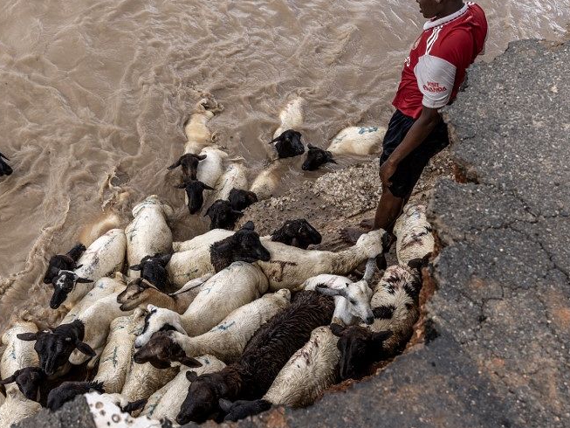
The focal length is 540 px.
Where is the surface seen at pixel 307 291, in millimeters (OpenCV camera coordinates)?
(206, 732, 5150)

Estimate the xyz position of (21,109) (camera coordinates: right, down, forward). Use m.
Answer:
(-3.74, -1.49, 7.31)

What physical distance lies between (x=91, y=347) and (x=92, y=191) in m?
2.40

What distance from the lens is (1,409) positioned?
4199 millimetres

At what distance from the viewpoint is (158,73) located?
8.26m

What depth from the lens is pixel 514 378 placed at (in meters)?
2.96

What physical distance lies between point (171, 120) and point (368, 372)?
5076 millimetres

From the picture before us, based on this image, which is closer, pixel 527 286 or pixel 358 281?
pixel 527 286

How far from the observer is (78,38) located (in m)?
8.31

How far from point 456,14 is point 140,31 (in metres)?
6.09

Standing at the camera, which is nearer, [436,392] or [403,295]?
[436,392]

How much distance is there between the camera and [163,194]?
6.87 metres

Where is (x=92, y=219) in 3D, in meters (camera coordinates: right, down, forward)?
(-2.33, 0.07, 6.32)

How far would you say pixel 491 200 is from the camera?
383 centimetres

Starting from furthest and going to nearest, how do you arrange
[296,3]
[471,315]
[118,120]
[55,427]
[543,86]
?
[296,3] → [118,120] → [543,86] → [471,315] → [55,427]

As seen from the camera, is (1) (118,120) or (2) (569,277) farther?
(1) (118,120)

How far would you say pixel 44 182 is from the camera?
6.60 metres

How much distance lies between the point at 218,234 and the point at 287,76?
155 inches

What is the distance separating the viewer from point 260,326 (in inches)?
193

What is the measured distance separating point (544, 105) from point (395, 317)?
2.11m

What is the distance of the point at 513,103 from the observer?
4.60m

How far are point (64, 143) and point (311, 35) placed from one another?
485 cm

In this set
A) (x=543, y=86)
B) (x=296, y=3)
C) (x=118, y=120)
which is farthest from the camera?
(x=296, y=3)
